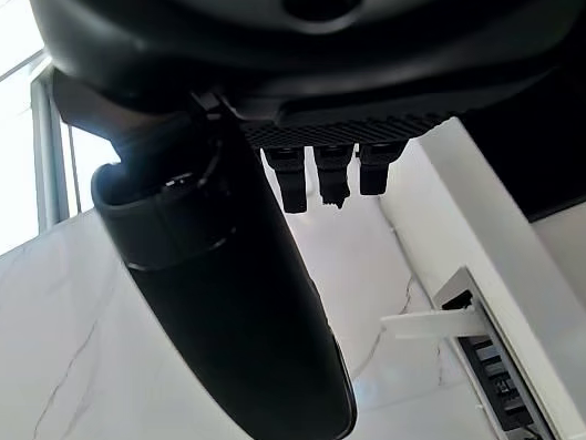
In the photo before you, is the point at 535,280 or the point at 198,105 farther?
the point at 535,280

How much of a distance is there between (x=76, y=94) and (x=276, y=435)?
86 mm

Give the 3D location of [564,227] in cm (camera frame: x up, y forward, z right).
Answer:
(-0.6, 27.8, 22.0)

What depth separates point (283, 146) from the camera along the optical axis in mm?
96

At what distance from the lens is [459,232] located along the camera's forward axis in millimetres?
318

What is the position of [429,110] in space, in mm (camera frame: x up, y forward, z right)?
(20, 64, 25)

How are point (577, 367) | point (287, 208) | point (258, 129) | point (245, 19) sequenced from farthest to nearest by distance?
point (577, 367) > point (287, 208) > point (258, 129) > point (245, 19)

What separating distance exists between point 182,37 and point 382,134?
51mm

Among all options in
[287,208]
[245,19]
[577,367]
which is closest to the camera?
[245,19]

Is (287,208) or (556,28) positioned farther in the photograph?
(287,208)

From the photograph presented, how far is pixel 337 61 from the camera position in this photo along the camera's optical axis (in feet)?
0.171

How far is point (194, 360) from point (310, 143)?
0.063m

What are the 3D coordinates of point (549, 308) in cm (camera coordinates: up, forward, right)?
(-6.3, 24.3, 18.3)

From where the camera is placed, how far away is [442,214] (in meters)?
0.344

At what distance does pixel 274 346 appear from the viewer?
0.236 feet

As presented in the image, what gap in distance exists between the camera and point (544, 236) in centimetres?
27.7

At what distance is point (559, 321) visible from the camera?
239 mm

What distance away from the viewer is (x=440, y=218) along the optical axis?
0.362 meters

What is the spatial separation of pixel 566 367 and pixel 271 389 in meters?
0.254

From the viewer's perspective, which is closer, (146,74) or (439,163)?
(146,74)

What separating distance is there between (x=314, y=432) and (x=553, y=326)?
23.6 cm

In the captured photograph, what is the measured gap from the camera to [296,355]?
0.246ft

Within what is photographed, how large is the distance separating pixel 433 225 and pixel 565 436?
22.3 cm
